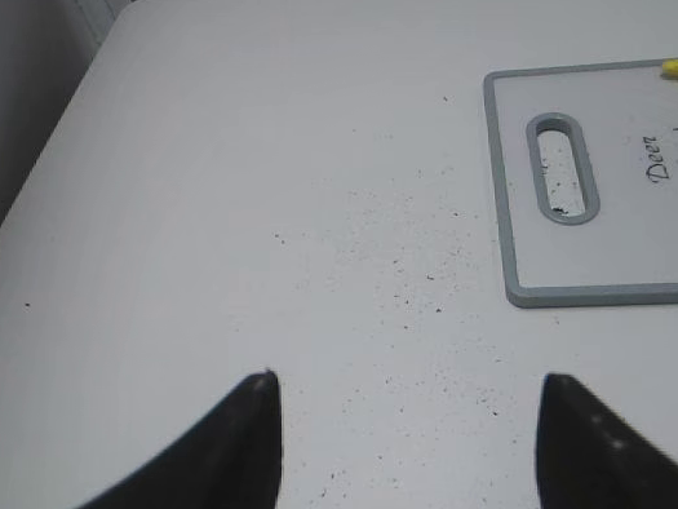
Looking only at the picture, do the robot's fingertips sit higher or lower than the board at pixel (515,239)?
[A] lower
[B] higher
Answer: A
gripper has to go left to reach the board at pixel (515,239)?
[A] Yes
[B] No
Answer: B
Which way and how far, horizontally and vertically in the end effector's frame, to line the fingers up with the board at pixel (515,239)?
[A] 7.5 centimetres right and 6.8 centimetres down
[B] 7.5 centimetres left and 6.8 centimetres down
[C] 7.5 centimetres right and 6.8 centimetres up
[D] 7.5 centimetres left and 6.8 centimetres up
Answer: A
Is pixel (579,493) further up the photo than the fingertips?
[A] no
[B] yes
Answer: A
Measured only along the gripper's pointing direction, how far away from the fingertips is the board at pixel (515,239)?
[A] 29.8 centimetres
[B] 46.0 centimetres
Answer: A
